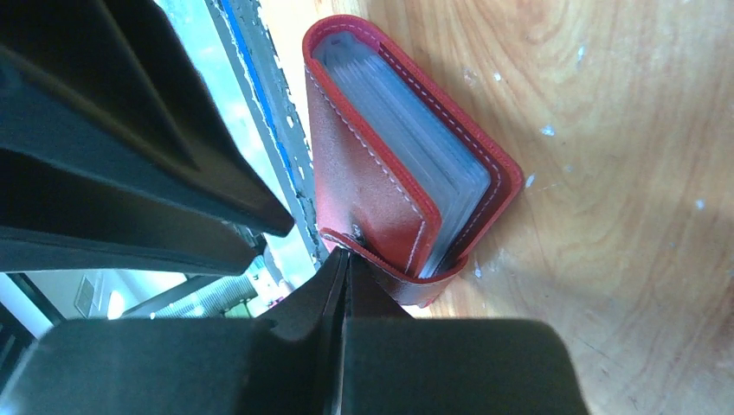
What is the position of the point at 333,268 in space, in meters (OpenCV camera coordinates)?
(-0.009, 0.019, 0.114)

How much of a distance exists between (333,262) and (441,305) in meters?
0.066

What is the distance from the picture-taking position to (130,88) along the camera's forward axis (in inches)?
3.53

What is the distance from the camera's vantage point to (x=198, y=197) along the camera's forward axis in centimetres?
9.2

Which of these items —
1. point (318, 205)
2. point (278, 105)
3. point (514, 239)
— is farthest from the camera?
point (278, 105)

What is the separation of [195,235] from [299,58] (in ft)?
0.349

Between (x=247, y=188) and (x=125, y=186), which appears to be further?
(x=247, y=188)

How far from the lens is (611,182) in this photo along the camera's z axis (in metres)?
0.069

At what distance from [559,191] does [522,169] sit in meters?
0.010

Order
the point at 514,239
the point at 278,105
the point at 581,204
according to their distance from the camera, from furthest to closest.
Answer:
the point at 278,105
the point at 514,239
the point at 581,204

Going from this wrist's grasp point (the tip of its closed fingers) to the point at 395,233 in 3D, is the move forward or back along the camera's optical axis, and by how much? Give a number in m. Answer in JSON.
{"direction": "back", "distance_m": 0.047}

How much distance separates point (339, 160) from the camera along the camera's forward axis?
0.367ft

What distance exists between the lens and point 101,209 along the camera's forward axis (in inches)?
3.66

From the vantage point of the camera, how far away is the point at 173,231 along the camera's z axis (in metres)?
0.106

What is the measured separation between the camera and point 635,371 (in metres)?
0.084

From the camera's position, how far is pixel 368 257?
0.119 metres

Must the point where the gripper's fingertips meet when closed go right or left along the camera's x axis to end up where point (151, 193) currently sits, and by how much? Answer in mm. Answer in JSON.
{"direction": "left", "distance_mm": 43}

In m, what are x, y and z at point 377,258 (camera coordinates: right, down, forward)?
(0.004, 0.017, 0.118)

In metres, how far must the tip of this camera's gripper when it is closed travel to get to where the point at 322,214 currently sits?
0.021

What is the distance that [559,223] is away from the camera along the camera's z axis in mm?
85

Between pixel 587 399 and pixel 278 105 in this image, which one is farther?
pixel 278 105

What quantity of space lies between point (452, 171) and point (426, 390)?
6.7 cm

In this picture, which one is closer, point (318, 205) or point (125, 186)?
point (125, 186)

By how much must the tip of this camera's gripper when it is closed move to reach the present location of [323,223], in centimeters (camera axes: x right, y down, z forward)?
(-1.2, -1.2, 1.4)

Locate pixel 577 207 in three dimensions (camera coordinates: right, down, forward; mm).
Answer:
(45, 0, 78)

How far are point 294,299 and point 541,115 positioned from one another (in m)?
0.069
